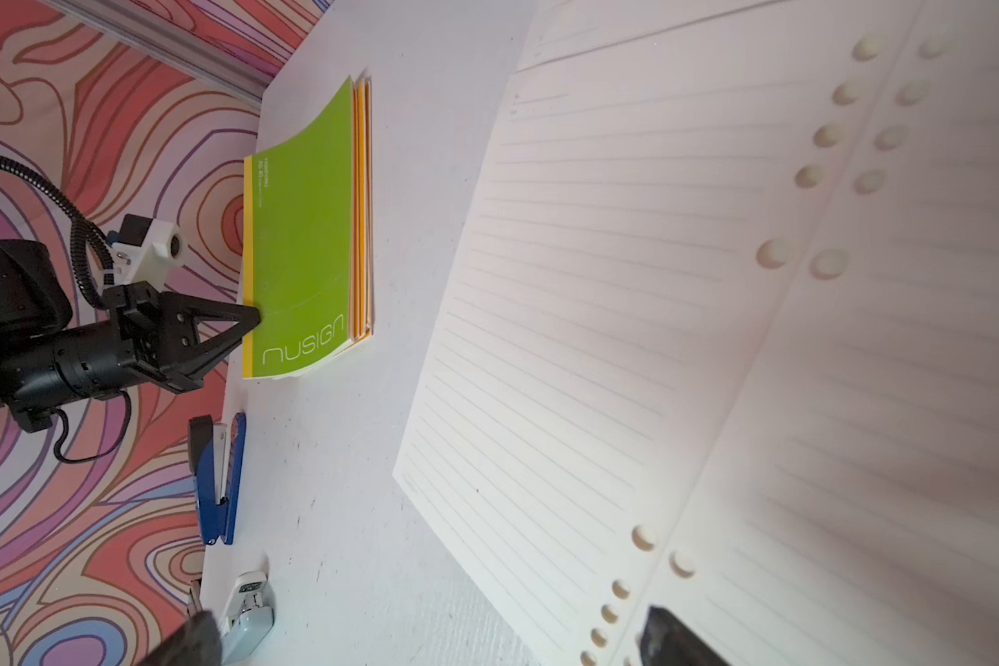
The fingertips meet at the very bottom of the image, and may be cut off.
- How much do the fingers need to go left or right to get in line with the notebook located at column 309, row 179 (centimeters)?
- To line the gripper up with the notebook located at column 309, row 179, it needs to move 12.5 centimeters left.
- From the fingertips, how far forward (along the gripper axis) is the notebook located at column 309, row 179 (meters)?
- The forward offset of the notebook located at column 309, row 179 from the gripper's fingertips along the tool axis is 0.389 meters.
